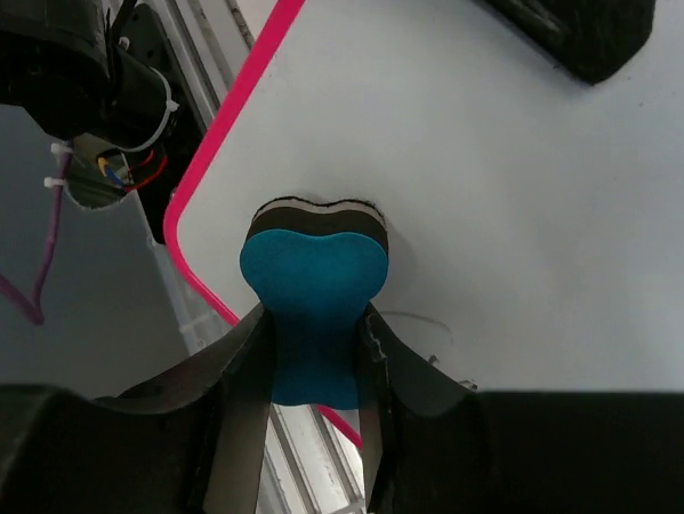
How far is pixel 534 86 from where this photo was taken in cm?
9.9

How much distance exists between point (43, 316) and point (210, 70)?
25.1cm

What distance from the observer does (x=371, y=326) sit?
119 millimetres

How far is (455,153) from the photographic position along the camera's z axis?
0.114m

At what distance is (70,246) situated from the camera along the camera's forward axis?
0.373 m

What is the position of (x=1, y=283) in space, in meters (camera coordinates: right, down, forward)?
(-0.290, 0.023, 0.373)

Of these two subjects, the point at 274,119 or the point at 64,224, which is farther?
the point at 64,224

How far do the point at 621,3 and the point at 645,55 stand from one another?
0.69 inches

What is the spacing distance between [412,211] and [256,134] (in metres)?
0.052

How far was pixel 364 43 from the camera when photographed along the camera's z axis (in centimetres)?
10.9

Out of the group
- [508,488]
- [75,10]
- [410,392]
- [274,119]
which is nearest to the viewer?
[508,488]

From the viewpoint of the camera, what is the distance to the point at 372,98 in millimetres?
116

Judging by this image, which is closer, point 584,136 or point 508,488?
point 508,488

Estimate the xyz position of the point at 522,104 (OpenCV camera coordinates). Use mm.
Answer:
(41, -35, 102)

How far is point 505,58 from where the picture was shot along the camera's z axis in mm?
98

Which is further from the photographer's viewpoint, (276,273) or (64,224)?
(64,224)

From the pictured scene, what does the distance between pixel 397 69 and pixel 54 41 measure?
20.0cm

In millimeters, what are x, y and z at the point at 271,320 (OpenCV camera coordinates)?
(-20, 18, 124)

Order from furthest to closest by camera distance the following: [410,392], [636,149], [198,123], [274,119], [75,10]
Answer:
[198,123] > [75,10] > [274,119] > [636,149] > [410,392]

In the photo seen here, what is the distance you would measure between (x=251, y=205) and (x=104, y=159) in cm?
27.1

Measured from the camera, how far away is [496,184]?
0.114 meters

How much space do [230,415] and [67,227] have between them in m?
0.374

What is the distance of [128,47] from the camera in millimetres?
370
